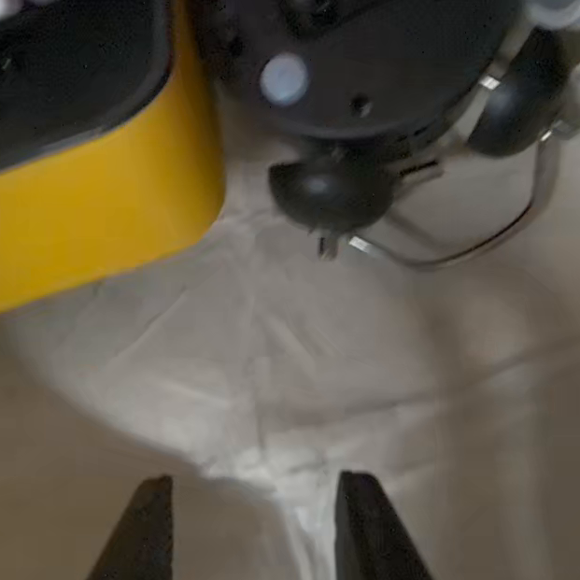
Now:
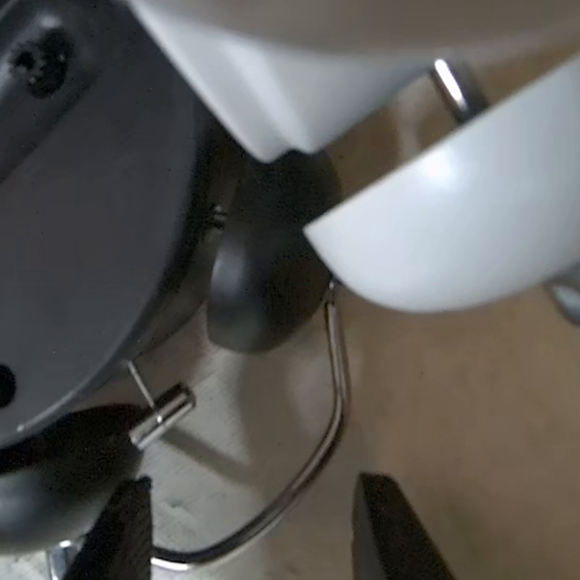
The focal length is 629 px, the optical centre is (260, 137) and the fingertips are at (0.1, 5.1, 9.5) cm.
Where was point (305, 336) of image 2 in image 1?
[520, 161]
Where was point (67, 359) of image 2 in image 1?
[405, 102]
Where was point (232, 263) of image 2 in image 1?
[503, 95]
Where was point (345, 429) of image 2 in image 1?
[535, 211]
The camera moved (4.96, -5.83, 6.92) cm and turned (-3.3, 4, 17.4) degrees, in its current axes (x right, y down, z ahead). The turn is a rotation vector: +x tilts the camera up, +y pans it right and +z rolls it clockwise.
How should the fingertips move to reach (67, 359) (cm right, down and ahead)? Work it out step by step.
Same point in image 1: (405, 102)
Lens distortion: small
Corrected for the turn = (405, 102) rotated by (3.3, -4, -17.4) degrees = (339, 32)
Parallax in y = 32 - 359 = -327 px
Pixels from centre = 32 - 137 = -105 px
Depth = (focal length * move down - pixels from centre * move ahead) / parallax = (629 * (-5.83) - (-105) * 6.92) / (-327) = (-3667.07 - (-726.6)) / (-327) = -2940.47 / (-327) = 9.0 cm
Right of the camera ≈ -2.7 cm
Down from the camera ≈ 2.9 cm
From the fingertips = (right, down, depth) - fingertips = (-2.7, 2.9, 9.0) - (0.1, 5.1, 9.5) = (-2.8, -2.2, -0.5) cm
Would the fingertips close on that exact spot? no
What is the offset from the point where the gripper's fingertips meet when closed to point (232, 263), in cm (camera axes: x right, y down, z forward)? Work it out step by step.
Same point in image 1: (503, 95)
Lens distortion: small
Corrected for the turn = (503, 95) rotated by (3.3, -4, -17.4) degrees = (428, -3)
Parallax in y = -3 - 263 = -266 px
Pixels from centre = -3 - 137 = -140 px
Depth = (focal length * move down - pixels from centre * move ahead) / parallax = (629 * (-5.83) - (-140) * 6.92) / (-266) = (-3667.07 - (-968.8)) / (-266) = -2698.27 / (-266) = 10.1 cm
Right of the camera = (x - centre x) * depth / focal length = (232 - 260) * 10.1 / 629 = -0.4 cm
Down from the camera = (y - centre y) * depth / focal length = (263 - 137) * 10.1 / 629 = 2.0 cm
From the fingertips = (right, down, depth) - fingertips = (-0.4, 2.0, 10.1) - (0.1, 5.1, 9.5) = (-0.5, -3.1, 0.6) cm
Would the fingertips close on that exact spot? no
